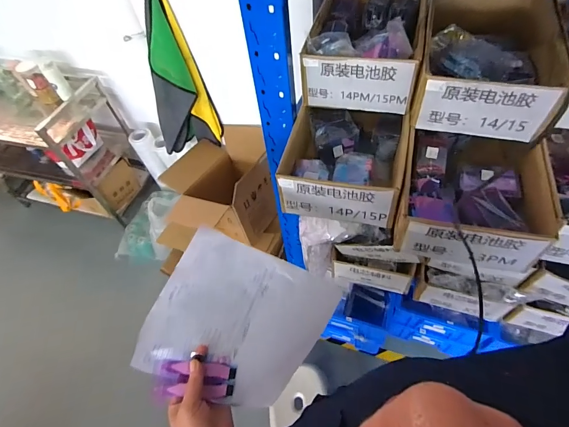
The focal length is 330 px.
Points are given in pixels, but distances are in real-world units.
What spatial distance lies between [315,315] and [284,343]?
67 millimetres

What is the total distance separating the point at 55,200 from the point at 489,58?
2.074 meters

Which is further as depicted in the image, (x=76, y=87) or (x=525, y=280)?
(x=76, y=87)

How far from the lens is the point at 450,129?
0.621 metres

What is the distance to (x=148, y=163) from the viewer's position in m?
1.839

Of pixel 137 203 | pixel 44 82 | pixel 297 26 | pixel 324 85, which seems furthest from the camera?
pixel 137 203

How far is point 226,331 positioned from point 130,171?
5.547ft

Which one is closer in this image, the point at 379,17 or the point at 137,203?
the point at 379,17

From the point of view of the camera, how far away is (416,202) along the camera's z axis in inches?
24.55

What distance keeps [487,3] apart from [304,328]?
2.493 feet

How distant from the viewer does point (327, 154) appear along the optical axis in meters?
0.717

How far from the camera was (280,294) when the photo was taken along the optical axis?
51.3 centimetres

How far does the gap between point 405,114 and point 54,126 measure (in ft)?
5.107

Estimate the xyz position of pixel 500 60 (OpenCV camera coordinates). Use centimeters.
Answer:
(41.0, -29.0, 62.4)

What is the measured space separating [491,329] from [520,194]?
2.104ft

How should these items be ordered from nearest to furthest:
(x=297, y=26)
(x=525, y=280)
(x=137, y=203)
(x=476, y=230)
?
(x=476, y=230)
(x=525, y=280)
(x=297, y=26)
(x=137, y=203)

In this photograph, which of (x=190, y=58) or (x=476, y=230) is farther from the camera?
(x=190, y=58)

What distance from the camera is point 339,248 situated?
889 mm

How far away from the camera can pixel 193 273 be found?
0.497m

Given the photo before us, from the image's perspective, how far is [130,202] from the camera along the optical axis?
1938 millimetres

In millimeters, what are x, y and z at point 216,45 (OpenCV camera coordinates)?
(-278, -687, 1385)

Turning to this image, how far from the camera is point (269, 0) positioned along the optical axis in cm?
50.8

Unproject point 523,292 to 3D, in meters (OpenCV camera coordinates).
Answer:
(0.555, 0.184, 0.750)
